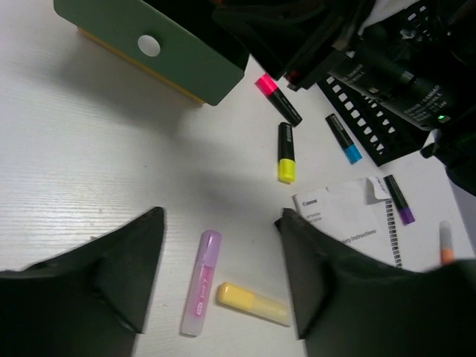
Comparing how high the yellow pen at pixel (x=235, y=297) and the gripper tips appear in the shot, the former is lower.
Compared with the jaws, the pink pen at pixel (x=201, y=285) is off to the left.
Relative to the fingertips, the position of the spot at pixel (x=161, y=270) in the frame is lower.
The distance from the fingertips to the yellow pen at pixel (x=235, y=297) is 22.8 cm.
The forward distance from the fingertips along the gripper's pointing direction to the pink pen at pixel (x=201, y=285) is 3.7 cm.
